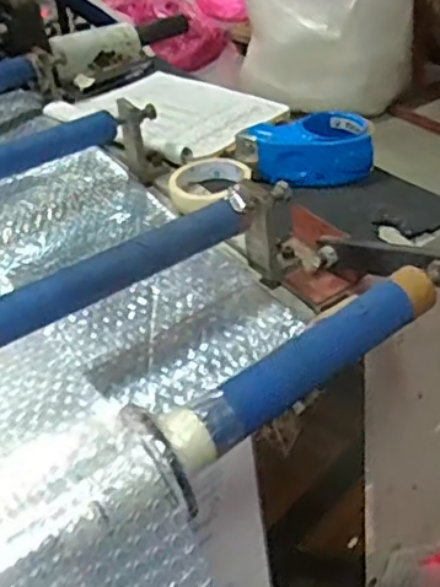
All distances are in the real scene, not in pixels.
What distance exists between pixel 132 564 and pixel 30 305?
0.22 meters

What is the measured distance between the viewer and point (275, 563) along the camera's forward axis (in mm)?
798

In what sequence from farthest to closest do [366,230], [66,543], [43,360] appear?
1. [366,230]
2. [43,360]
3. [66,543]

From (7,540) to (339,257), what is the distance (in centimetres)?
37.2

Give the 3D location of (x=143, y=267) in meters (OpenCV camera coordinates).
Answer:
(-0.063, -0.023, 0.602)

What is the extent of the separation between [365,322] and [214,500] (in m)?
0.26

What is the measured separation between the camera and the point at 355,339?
0.49 metres

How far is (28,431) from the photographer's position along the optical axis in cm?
58.6

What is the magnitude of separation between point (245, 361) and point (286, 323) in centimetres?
5.3

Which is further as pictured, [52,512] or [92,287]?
[92,287]

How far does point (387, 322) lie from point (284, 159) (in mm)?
361

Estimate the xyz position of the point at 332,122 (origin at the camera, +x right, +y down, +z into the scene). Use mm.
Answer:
(140, -215, 860)

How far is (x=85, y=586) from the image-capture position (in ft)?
1.33

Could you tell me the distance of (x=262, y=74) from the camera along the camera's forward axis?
2.59m

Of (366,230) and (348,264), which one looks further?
(366,230)

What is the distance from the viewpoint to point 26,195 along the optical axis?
2.844ft

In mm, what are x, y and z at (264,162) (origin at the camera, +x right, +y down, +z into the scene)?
(53, -154, 820)

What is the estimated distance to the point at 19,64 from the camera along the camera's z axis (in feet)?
3.27

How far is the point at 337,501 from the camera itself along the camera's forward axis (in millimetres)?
822

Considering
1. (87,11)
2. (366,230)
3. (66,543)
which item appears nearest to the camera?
(66,543)

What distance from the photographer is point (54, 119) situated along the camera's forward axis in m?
1.01

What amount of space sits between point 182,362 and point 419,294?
0.698ft
